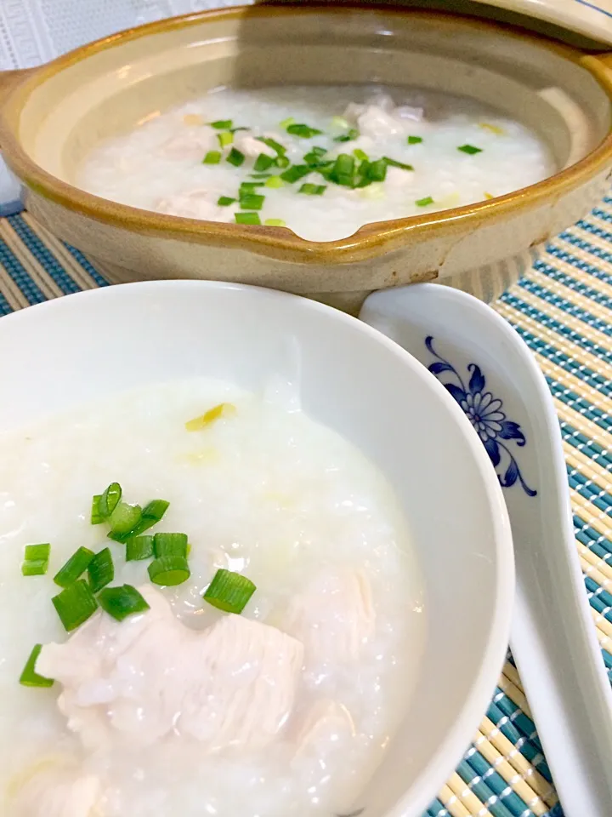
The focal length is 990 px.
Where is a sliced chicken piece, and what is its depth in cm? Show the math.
Location: (174, 677)
Edge pixels: (36, 670), (297, 682)
Size in pixels = √((297 − 36)² + (682 − 670)²) = 261 px
Physical size ≈ 4.5 cm
Distance from the camera = focal length × physical size / size in pixels = 990 × 4.5 / 261 = 17.1 cm
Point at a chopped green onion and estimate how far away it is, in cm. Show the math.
Location: (144, 520)
Edge pixels: (116, 541), (168, 502)
Size in pixels = √((168 − 116)² + (541 − 502)²) = 65 px
Physical size ≈ 1.3 cm
Distance from the camera = focal length × physical size / size in pixels = 990 × 1.3 / 65 = 19.8 cm
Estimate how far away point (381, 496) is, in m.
0.208
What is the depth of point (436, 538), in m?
0.194
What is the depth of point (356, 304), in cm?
22.8
